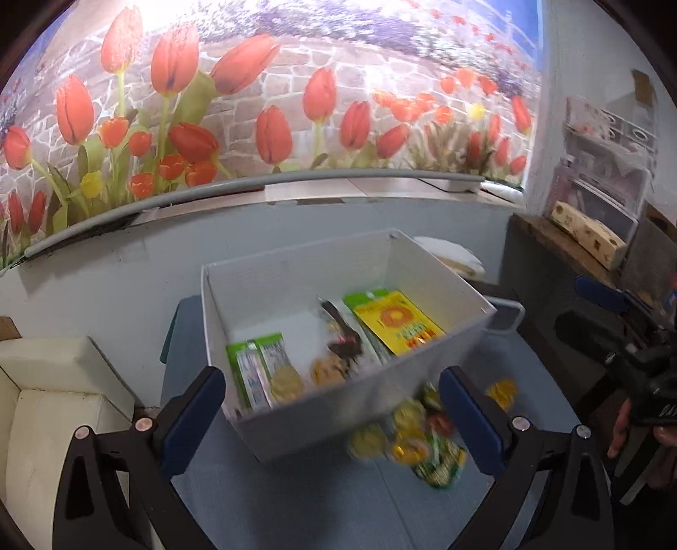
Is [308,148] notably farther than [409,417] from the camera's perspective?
Yes

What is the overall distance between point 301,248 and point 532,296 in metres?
1.12

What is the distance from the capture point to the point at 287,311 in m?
0.38

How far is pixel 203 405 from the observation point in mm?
83

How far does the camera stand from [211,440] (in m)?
0.23

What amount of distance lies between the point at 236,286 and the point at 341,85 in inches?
14.09

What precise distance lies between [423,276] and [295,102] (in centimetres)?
33.5

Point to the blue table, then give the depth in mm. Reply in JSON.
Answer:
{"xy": [296, 508], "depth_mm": 186}

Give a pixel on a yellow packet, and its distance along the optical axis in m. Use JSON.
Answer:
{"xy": [398, 324], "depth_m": 0.348}

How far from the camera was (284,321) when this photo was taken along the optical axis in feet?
1.25

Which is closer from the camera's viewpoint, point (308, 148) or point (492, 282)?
point (308, 148)

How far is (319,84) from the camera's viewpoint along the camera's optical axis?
1.035ft

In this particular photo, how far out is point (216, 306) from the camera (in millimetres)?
324

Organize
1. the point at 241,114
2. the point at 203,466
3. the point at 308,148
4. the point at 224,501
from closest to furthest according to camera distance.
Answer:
the point at 224,501, the point at 203,466, the point at 241,114, the point at 308,148

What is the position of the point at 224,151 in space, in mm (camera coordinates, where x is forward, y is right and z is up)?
(339, -172, 222)

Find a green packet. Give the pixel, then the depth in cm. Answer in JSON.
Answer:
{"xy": [256, 364], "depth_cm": 30.5}

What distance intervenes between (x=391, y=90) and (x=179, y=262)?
51.5 centimetres

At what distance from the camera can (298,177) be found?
0.41 metres

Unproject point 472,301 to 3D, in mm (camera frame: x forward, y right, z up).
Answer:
(279, 165, -10)

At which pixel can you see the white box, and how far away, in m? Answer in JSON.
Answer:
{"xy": [296, 275], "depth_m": 0.354}

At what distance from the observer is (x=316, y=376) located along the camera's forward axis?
296 millimetres
